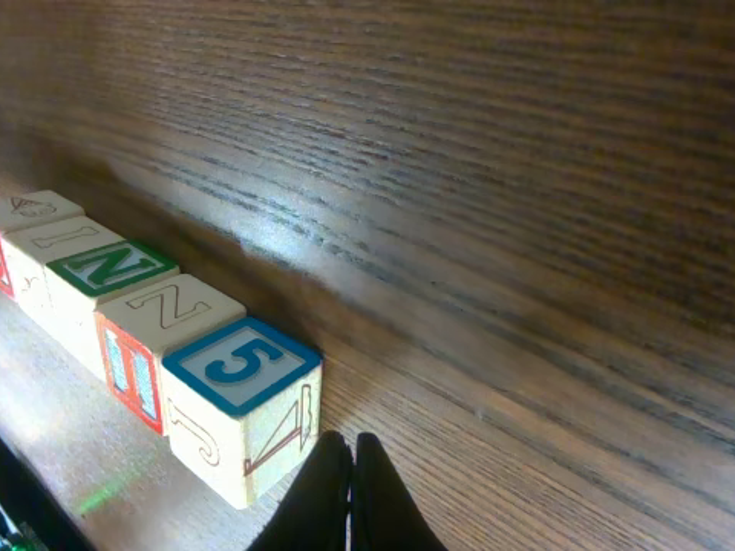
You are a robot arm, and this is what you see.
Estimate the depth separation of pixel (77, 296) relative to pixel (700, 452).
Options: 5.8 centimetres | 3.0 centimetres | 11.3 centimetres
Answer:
5.8 centimetres
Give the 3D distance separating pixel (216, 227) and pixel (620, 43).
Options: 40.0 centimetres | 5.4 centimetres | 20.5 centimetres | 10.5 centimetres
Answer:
10.5 centimetres
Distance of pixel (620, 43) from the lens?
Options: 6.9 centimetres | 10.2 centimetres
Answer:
6.9 centimetres
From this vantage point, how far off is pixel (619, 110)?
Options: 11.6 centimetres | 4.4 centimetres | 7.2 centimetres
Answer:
7.2 centimetres
